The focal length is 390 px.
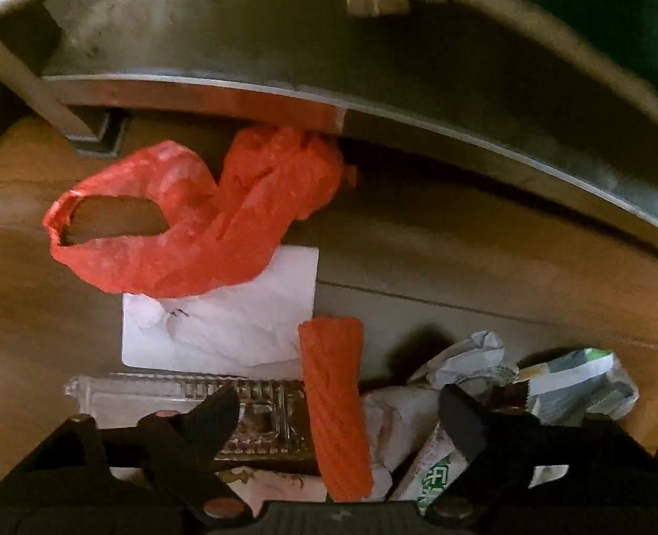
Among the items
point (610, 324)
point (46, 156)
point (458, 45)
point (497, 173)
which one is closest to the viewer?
point (458, 45)

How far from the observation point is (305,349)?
0.601 ft

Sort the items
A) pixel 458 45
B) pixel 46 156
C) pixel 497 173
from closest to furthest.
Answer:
pixel 458 45
pixel 497 173
pixel 46 156

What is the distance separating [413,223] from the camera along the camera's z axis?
0.270 metres

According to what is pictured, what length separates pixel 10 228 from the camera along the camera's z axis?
229mm

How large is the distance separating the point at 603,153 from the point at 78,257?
0.319 metres

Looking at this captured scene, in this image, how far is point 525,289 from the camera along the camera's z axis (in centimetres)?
27.7

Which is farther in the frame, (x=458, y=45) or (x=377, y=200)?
(x=377, y=200)

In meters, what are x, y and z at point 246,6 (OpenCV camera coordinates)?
(-0.040, -0.125, 0.154)

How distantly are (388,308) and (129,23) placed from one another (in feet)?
0.768

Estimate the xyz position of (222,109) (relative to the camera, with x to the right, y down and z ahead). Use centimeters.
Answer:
(-5.2, -7.7, 17.5)

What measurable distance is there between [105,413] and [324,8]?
0.245 m

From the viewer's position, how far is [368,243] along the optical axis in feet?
0.867

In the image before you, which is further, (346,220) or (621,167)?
(346,220)

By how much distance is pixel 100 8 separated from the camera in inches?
5.69

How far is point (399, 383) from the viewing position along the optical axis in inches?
10.19

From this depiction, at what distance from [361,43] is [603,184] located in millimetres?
144

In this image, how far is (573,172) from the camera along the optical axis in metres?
0.168

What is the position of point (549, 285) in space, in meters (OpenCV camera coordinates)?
(0.178, 0.012, 0.281)

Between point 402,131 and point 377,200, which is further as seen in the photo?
point 377,200

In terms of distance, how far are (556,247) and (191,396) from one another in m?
0.293

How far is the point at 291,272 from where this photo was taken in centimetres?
25.6

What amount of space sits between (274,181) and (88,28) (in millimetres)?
136
